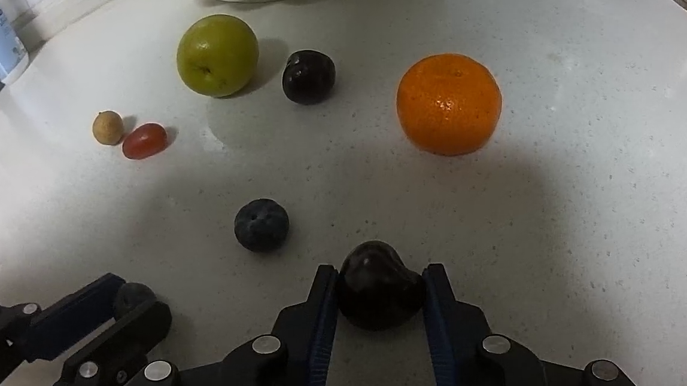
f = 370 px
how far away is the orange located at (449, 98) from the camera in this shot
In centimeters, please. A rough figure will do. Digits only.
14

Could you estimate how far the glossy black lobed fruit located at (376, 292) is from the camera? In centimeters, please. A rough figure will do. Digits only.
11

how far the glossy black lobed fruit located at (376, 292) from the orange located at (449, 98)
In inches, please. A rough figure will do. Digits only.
3

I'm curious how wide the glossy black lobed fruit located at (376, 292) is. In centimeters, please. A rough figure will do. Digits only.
3

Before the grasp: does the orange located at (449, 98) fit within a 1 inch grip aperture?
no

